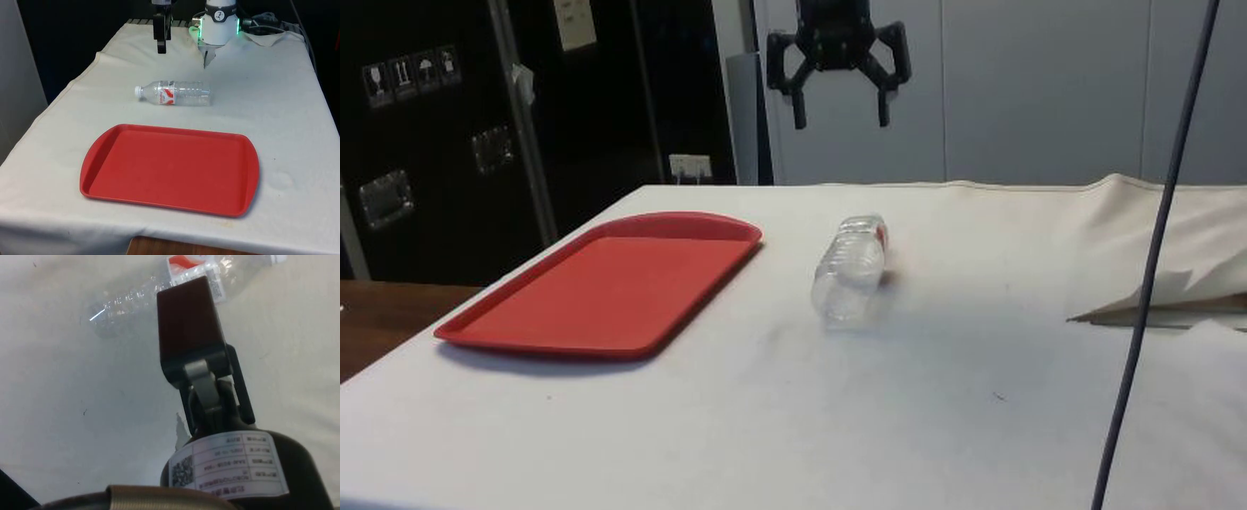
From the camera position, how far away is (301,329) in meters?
0.448

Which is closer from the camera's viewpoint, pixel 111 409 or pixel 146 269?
pixel 146 269

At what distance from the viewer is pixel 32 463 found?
630mm

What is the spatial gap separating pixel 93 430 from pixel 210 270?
35.7 cm

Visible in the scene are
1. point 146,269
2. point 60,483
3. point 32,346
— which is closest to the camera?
point 146,269

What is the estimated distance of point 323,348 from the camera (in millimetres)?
468

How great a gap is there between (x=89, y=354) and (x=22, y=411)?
17.0 centimetres

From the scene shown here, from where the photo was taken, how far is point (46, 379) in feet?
1.621

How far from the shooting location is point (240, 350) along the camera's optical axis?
0.468 meters

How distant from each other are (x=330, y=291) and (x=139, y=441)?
0.387m

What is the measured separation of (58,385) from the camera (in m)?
0.501

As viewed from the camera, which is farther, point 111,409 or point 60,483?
point 60,483

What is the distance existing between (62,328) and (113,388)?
0.398ft

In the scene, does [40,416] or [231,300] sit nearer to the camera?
[231,300]

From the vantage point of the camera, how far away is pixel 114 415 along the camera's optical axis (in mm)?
549

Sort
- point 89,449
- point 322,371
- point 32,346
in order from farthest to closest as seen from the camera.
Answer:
1. point 89,449
2. point 322,371
3. point 32,346

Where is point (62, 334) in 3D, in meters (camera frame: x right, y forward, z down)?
(-0.149, 0.443, -0.074)

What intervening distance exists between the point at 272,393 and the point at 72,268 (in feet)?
1.137

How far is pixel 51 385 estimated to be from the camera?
50.2 centimetres

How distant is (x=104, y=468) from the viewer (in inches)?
25.37

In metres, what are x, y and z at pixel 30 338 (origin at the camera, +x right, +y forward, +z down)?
(-0.192, 0.446, -0.069)

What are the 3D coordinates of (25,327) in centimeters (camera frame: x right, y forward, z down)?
(-19.3, 43.4, -8.2)

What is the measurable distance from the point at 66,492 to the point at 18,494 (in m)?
0.106
